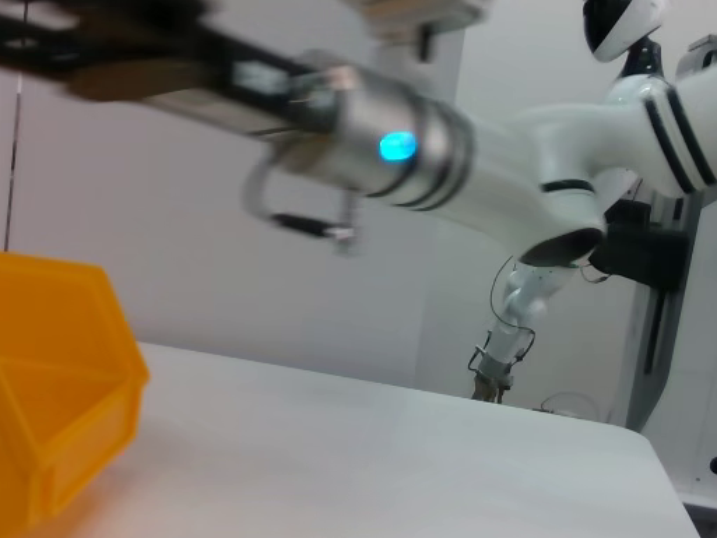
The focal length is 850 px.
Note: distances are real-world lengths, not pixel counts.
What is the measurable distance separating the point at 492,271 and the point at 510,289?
0.846 m

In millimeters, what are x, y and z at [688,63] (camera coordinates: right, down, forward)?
(764, -477, 1961)

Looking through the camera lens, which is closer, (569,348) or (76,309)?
(76,309)

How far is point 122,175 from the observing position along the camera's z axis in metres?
0.807

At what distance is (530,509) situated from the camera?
21.42 inches

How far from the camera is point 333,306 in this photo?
80.3cm

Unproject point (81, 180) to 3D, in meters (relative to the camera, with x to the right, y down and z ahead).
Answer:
(-0.259, -0.083, 0.812)

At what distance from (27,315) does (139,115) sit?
34.4 cm

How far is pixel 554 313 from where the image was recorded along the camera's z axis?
2736 mm

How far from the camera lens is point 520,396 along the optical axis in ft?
9.139

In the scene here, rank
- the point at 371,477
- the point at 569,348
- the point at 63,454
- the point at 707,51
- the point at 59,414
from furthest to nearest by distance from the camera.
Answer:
the point at 569,348
the point at 707,51
the point at 371,477
the point at 59,414
the point at 63,454

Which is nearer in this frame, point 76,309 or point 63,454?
point 63,454

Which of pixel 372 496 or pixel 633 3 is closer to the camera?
pixel 372 496

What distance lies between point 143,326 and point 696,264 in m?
1.465

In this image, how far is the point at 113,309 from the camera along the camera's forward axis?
1.636ft

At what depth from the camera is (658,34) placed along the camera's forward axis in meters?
2.661

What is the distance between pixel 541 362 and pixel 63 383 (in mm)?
2398

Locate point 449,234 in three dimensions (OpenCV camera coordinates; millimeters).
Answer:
(301, -116, 2809)

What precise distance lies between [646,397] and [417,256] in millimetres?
1437

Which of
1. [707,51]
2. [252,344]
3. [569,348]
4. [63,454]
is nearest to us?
[63,454]

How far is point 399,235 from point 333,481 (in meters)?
0.298

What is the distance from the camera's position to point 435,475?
57.6 centimetres

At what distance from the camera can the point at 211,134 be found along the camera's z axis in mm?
792
